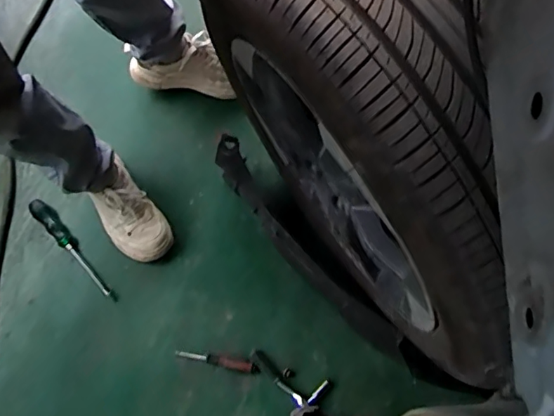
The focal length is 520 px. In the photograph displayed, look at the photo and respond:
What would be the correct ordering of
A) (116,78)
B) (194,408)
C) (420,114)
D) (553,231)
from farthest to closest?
(116,78), (194,408), (420,114), (553,231)

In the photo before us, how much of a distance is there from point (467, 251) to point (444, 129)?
0.328 ft

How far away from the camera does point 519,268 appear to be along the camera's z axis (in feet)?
0.678

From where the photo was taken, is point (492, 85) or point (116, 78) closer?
point (492, 85)

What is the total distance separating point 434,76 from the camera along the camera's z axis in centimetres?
40.0

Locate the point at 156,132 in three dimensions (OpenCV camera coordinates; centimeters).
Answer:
(-25.3, -15.8, 109.1)

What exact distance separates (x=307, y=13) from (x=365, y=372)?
67.4 cm

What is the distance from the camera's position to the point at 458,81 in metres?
0.398

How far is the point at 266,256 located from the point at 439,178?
1.989 feet

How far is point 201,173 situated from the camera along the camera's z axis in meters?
1.063

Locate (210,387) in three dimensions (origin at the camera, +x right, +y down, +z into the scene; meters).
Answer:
(-0.120, 0.325, 0.943)

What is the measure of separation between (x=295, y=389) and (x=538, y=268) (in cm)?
76.6

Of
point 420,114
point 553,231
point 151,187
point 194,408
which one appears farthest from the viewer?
point 151,187

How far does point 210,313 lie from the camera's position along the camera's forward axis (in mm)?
973

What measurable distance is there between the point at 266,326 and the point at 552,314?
795 millimetres

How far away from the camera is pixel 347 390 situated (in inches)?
35.61

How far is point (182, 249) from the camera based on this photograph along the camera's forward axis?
3.333 feet

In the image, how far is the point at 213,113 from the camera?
1105 mm

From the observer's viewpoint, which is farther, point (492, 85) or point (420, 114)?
point (420, 114)

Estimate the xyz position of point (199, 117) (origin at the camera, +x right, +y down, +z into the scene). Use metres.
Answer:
(-0.164, -0.193, 1.106)

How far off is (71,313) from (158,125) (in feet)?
1.358

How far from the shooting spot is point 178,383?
3.056 ft
